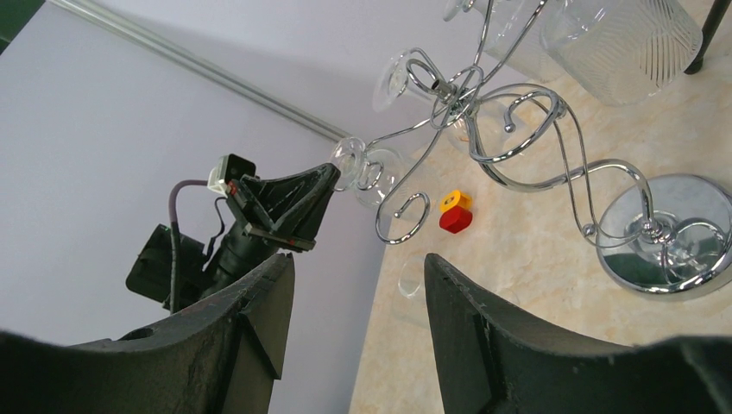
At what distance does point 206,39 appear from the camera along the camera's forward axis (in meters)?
0.848

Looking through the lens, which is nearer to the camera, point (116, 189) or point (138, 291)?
point (138, 291)

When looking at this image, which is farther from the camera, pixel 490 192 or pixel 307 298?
pixel 307 298

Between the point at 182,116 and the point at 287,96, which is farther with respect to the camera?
the point at 287,96

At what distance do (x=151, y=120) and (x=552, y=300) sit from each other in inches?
34.60

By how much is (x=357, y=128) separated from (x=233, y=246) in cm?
70.9

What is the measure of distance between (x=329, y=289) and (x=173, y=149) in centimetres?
50.0

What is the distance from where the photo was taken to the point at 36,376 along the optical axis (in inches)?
1.48

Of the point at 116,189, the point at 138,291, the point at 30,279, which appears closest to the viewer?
the point at 138,291

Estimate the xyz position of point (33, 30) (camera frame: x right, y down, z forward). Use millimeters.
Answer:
(-693, -372, 769)

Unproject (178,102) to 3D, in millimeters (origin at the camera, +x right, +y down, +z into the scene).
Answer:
(-447, -255, 880)

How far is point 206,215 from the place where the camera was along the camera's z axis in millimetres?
855

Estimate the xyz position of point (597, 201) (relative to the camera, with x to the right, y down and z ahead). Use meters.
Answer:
(0.320, -0.011, 0.511)

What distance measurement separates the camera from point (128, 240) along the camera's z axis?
76.7 cm

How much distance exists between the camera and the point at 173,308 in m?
0.374

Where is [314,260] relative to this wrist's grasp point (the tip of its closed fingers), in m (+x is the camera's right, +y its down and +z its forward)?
(-0.129, 0.109, 0.811)

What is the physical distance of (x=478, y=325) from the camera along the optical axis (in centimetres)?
8.1

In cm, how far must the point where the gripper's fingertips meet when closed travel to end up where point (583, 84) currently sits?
22.8

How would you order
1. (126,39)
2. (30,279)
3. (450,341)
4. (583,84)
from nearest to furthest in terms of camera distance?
(450,341) → (583,84) → (30,279) → (126,39)

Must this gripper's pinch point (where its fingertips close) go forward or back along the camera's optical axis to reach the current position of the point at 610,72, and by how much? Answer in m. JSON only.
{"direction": "forward", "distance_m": 0.099}

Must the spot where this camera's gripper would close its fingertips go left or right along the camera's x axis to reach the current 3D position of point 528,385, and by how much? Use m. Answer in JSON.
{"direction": "right", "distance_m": 0.029}

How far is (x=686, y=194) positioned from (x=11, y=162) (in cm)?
106.9

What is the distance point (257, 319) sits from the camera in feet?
0.326

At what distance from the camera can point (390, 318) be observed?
0.846m

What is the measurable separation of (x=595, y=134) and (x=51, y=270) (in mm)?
975

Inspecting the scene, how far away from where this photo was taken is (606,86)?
10.18 inches

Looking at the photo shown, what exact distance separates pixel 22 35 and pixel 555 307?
1.107 metres
